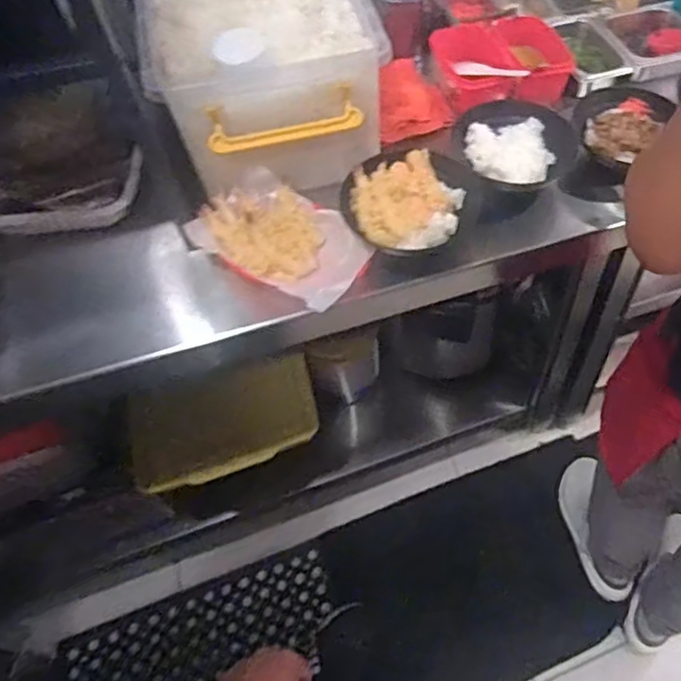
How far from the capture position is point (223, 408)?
1.246 meters

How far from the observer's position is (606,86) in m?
0.961

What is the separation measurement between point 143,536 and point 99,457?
0.260 m

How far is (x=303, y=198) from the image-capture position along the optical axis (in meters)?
0.888

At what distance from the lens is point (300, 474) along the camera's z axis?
4.679 feet

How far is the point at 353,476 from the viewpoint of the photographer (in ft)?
4.800

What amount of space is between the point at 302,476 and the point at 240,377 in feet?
1.008

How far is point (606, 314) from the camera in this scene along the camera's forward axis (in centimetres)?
108.2

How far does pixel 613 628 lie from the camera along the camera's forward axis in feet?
4.275

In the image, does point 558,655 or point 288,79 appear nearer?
point 288,79

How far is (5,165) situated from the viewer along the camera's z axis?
2.888ft

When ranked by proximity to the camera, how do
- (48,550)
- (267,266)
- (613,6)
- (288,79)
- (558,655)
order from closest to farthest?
(288,79), (267,266), (613,6), (48,550), (558,655)

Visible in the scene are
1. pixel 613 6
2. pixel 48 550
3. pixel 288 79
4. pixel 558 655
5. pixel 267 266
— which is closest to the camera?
pixel 288 79

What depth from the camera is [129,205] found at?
933 mm

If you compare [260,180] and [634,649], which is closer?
[260,180]

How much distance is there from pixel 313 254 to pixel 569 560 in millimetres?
1015

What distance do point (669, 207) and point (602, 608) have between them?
3.798 ft

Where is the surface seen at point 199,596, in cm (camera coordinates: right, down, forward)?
(-25.4, 48.5, 146.2)

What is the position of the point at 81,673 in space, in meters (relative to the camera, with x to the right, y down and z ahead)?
(-0.437, 0.577, 1.404)

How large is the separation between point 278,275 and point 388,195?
17.4cm

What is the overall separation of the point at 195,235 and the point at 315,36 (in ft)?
1.041

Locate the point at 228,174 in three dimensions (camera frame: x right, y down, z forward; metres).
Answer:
(-0.141, -0.224, 0.861)

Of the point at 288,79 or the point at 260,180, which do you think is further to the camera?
the point at 260,180
